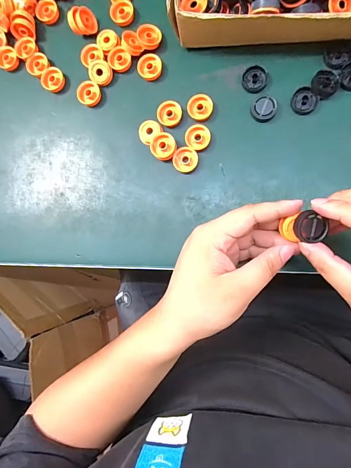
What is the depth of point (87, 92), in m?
0.34
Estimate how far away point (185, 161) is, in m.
0.32
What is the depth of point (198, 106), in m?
0.32
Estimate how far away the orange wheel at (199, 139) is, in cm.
32.5
